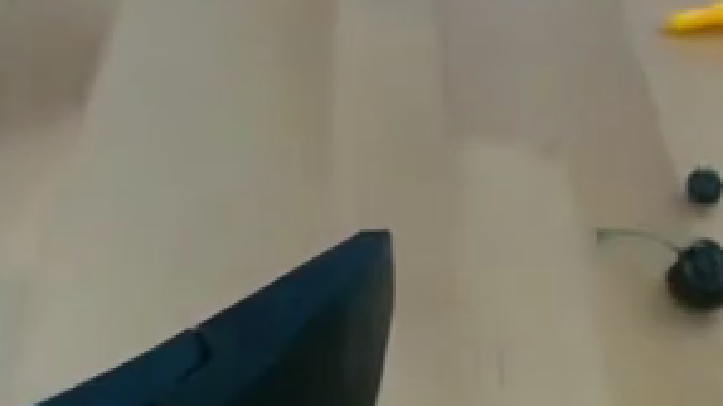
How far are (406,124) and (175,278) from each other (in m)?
0.109

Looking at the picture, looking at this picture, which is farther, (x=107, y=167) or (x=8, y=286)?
(x=107, y=167)

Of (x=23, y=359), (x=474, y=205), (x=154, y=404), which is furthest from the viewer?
(x=474, y=205)

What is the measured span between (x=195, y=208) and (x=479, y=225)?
106mm

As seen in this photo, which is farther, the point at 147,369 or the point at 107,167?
the point at 107,167

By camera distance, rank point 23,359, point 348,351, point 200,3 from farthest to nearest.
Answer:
point 200,3
point 23,359
point 348,351

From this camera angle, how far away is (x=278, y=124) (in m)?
0.343

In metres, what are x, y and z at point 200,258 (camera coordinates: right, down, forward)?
(-0.055, 0.019, 0.308)

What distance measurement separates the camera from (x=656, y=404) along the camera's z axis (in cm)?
27.7

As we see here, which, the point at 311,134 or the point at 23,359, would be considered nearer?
the point at 23,359

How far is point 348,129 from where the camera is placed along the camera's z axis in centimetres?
34.2

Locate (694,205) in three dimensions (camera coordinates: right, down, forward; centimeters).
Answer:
(13.9, 0.2, 32.5)

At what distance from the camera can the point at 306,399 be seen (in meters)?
0.080

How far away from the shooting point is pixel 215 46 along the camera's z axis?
36.7cm

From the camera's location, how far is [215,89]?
353 millimetres

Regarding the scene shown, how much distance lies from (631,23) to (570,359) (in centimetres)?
18.5

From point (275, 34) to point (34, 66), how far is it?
3.79 inches

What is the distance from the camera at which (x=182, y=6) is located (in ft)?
1.248

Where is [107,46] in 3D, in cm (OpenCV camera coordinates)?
(-10.5, -6.7, 36.4)

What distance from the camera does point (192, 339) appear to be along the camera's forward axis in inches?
3.06

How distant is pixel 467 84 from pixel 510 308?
0.363 ft

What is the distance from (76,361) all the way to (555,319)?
15.9 cm

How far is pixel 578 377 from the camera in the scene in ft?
0.927
